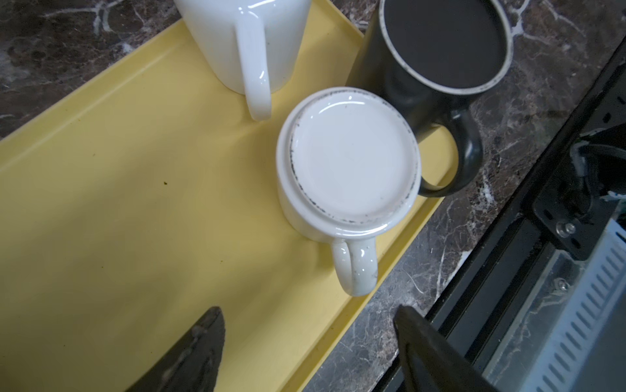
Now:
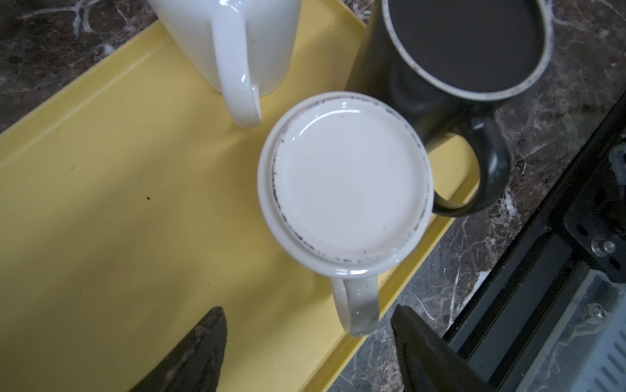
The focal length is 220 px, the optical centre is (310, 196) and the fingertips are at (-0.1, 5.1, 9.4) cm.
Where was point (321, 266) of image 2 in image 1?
[330, 227]
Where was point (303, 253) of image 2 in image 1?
[316, 216]
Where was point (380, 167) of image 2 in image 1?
[377, 148]
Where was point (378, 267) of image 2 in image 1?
[377, 228]
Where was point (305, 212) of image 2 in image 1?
[318, 182]
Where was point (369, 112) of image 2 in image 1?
[368, 103]
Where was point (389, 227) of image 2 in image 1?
[385, 197]
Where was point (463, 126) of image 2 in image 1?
[445, 117]
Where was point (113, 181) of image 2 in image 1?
[132, 166]
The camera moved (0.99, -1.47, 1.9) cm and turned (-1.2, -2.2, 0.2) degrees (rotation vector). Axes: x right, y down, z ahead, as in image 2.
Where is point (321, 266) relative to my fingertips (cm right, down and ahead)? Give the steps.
Same point in image 1: (330, 227)
Lens distortion: small
Corrected for the turn = (330, 227) rotated by (1.2, 2.2, -0.2) degrees = (339, 222)
Disparity in y = 222 - 266 = -44 px
Pixels from centre = 222 - 196 = 26 px
Depth = (focal length * move down - pixels from centre * move ahead) / disparity = (220 * (-1.47) - 26 * 1.9) / (-44) = (-323.4 - 49.4) / (-44) = -372.8 / (-44) = 8.5 cm
Right of the camera ~ 0.4 cm
Down from the camera ~ 2.5 cm
From the fingertips = (right, down, depth) - fingertips = (0.4, 2.5, 8.5) - (-0.1, 5.1, 9.4) = (0.5, -2.6, -0.9) cm
Between the fingers? no
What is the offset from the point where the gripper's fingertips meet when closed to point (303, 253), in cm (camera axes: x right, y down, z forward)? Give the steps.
Same point in image 1: (316, 216)
Lens distortion: small
Corrected for the turn = (316, 216) rotated by (1.2, 2.2, -0.2) degrees = (325, 211)
Disparity in y = 211 - 253 = -42 px
Pixels from centre = 211 - 196 = 15 px
Depth = (focal length * move down - pixels from centre * move ahead) / disparity = (220 * (-1.47) - 15 * 1.9) / (-42) = (-323.4 - 28.5) / (-42) = -351.9 / (-42) = 8.4 cm
Right of the camera ~ -0.3 cm
Down from the camera ~ 2.0 cm
From the fingertips = (right, down, depth) - fingertips = (-0.3, 2.0, 8.4) - (-0.1, 5.1, 9.4) = (-0.2, -3.1, -1.0) cm
Between the fingers? no
